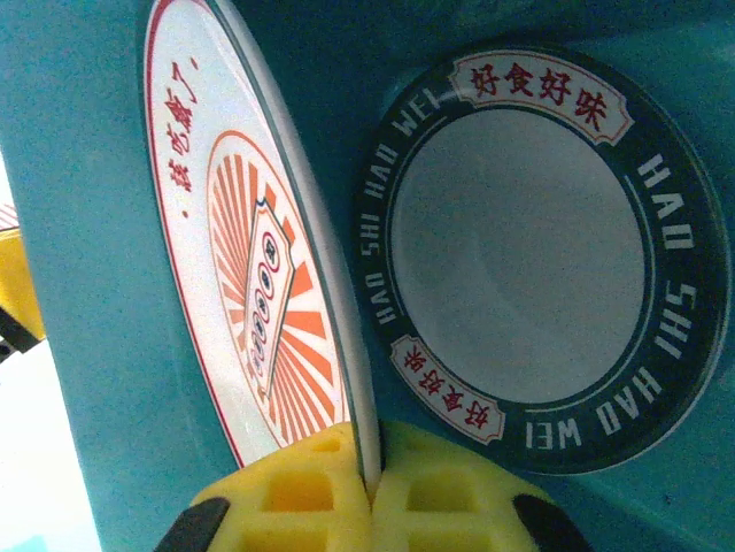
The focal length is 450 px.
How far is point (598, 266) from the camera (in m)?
0.160
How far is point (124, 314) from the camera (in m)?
0.207
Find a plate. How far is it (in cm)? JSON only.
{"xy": [542, 252], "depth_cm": 17.7}
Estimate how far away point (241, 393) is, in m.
0.194
